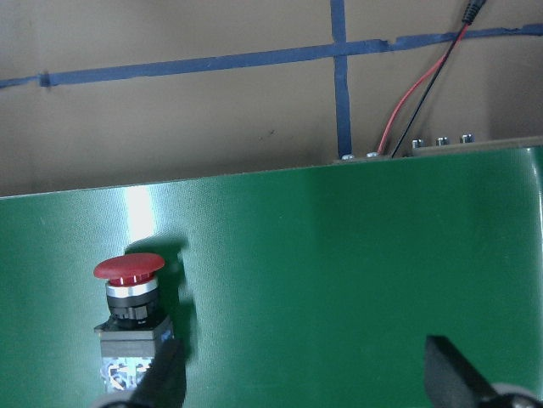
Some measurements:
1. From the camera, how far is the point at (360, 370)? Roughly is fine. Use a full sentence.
The distance from the camera to the point at (360, 370) is 24 cm.
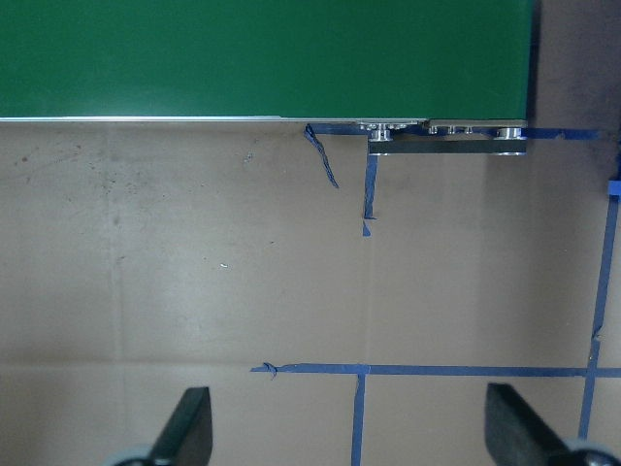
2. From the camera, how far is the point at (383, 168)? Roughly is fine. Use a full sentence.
The distance from the camera to the point at (383, 168) is 43 cm.
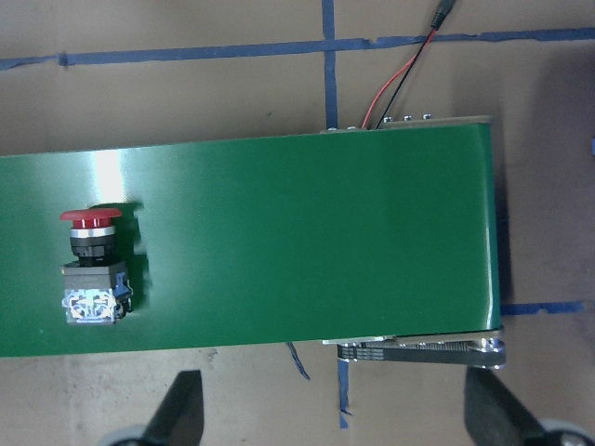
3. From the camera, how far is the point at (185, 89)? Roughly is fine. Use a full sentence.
The distance from the camera to the point at (185, 89) is 38 cm.
